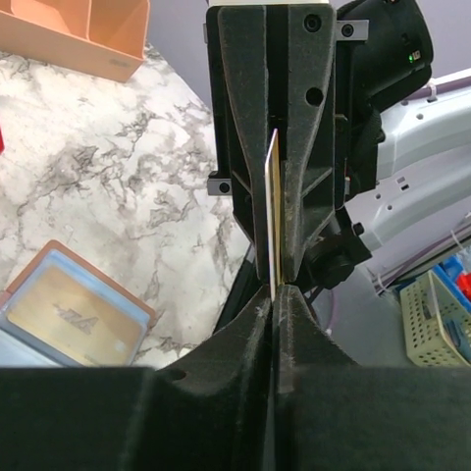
Q1. If the two vertical halves of the frame changed places, would the gold card near [59, 311] be found to the right of the centre line? Format: JSON
A1. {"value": "yes"}

Q2. To centre the gold card near [59, 311], which direction would be counterproductive to pan, left or right? Format: JSON
A2. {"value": "right"}

